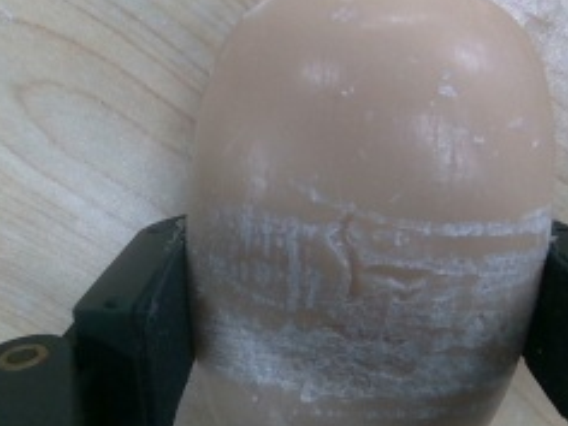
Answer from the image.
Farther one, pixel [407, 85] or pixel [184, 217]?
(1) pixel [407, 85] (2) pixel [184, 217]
(2)
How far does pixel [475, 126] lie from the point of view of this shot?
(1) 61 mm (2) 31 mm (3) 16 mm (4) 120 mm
(1)
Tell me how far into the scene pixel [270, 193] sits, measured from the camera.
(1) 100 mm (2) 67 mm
(2)
